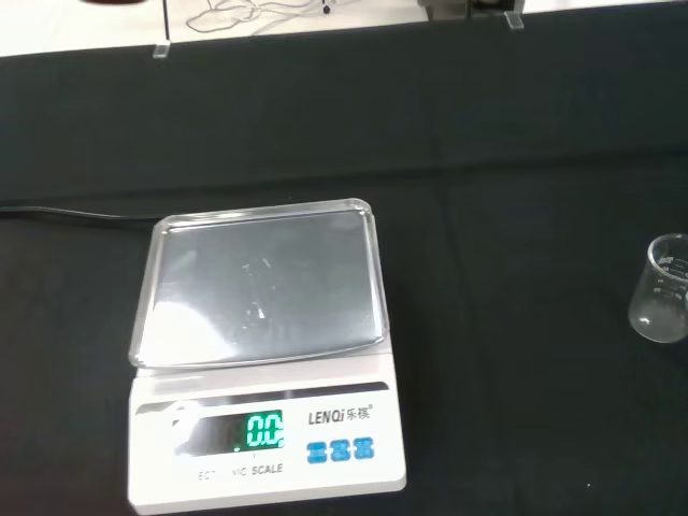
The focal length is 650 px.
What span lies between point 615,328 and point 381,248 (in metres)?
0.219

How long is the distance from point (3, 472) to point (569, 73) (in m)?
0.744

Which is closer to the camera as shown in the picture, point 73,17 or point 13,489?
point 13,489

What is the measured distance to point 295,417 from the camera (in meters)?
0.462

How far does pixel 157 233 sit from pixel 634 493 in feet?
1.365

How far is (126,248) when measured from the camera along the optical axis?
65.5cm

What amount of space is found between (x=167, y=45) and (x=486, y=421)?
2.321ft

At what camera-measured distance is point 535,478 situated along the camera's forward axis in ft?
1.537

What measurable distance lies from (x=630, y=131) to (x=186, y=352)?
54.9 centimetres

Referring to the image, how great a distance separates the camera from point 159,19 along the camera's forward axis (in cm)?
258.5

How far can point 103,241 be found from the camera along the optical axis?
664mm

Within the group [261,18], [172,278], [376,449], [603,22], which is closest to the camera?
[376,449]

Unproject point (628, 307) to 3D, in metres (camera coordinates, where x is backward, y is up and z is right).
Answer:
(-0.569, -0.042, 0.242)

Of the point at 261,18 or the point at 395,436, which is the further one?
the point at 261,18

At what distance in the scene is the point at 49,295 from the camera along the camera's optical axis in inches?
24.26

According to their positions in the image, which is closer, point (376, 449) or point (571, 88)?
point (376, 449)

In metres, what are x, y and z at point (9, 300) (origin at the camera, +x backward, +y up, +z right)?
(-0.615, -0.039, -0.313)

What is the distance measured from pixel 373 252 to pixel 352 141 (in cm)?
26.2

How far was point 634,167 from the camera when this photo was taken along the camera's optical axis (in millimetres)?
698

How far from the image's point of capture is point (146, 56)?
3.011 feet

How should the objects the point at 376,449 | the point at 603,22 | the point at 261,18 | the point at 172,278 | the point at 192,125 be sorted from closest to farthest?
1. the point at 376,449
2. the point at 172,278
3. the point at 192,125
4. the point at 603,22
5. the point at 261,18

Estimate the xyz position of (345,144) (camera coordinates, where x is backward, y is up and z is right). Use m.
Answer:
(-0.753, 0.132, -0.002)

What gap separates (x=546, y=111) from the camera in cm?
77.8
